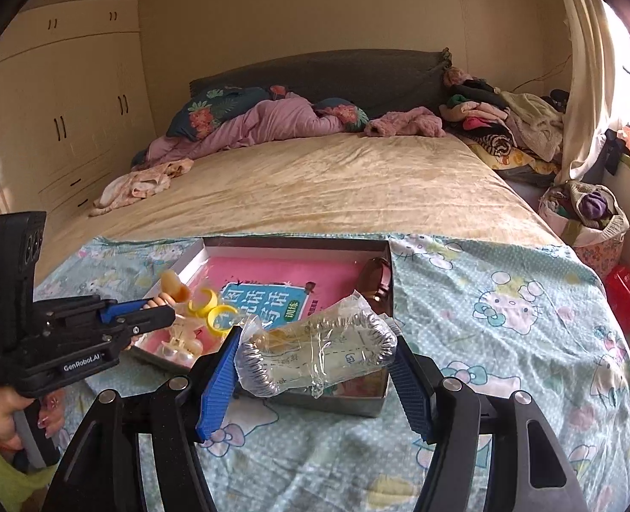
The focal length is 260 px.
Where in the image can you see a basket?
[590, 225]

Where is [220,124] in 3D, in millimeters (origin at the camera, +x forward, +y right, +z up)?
(1287, -533, 752)

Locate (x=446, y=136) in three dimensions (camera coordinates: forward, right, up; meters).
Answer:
(1.168, 0.698, 0.645)

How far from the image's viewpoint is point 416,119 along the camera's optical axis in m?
1.190

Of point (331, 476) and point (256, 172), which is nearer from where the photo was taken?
point (331, 476)

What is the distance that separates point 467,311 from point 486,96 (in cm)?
161.9

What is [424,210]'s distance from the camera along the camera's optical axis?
50.2cm

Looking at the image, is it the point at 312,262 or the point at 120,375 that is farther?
the point at 312,262

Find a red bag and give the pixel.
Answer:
(626, 296)

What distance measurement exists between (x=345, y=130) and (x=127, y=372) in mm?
1458

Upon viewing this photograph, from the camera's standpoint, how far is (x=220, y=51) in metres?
1.734

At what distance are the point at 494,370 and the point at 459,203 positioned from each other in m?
0.427

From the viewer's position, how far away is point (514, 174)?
1.096m

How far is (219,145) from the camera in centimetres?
134.6

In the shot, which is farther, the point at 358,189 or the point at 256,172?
the point at 256,172

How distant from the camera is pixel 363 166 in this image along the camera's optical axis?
0.772 metres

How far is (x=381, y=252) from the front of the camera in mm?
351

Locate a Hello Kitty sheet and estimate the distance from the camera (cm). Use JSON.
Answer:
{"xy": [488, 328], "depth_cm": 23.9}

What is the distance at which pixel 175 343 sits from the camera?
0.785 feet

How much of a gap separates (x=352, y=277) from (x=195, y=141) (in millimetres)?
1361
